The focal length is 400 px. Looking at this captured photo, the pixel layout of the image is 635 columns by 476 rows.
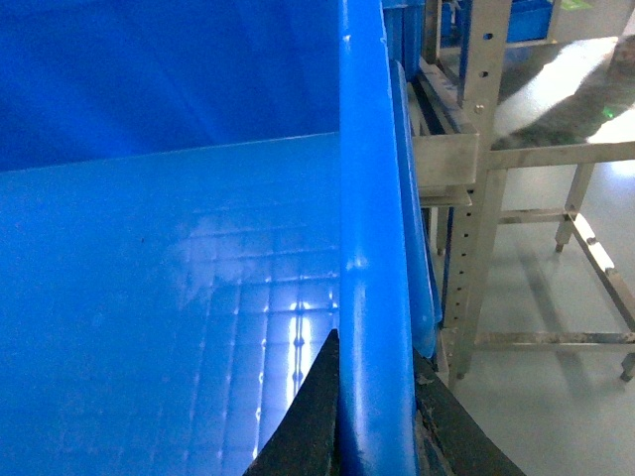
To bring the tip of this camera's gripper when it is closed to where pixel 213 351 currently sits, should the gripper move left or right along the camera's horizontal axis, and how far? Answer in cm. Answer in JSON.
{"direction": "left", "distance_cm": 7.9}

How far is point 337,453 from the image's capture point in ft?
0.236

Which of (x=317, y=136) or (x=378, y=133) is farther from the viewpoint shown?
(x=317, y=136)

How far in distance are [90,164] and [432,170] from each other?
0.431 meters

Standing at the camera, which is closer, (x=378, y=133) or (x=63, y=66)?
(x=378, y=133)

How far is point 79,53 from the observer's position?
0.843 feet

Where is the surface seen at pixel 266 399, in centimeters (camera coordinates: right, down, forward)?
(-3.3, 8.8, 22.7)

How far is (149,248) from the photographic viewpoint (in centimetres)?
29.8

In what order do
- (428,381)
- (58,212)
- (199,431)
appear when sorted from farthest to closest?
(58,212), (199,431), (428,381)

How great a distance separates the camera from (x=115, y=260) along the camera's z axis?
0.980ft

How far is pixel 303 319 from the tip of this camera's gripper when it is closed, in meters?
0.151

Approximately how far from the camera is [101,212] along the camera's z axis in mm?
319

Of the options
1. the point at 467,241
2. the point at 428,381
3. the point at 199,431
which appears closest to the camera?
the point at 428,381

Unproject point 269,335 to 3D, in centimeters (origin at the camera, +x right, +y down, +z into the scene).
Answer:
(-3.5, 5.6, 24.8)

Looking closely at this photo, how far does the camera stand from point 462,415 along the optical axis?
2.78 inches

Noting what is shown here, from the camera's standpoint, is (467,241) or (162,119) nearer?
(162,119)

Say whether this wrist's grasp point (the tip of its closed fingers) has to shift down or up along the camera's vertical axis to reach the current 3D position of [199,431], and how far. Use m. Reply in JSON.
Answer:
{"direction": "down", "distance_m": 0.084}

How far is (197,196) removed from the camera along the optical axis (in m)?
0.309

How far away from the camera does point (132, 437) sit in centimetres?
23.1

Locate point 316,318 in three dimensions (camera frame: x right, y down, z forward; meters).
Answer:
(-0.005, 0.045, 0.247)

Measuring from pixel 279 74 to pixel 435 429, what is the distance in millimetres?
262

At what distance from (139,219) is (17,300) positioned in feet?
0.343

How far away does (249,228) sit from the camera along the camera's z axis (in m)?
0.288

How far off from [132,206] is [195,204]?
5.5cm

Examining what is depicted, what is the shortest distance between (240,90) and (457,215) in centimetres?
60.5

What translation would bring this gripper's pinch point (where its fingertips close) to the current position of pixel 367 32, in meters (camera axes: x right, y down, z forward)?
(0.005, -0.093, 0.028)

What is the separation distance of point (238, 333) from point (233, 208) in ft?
0.316
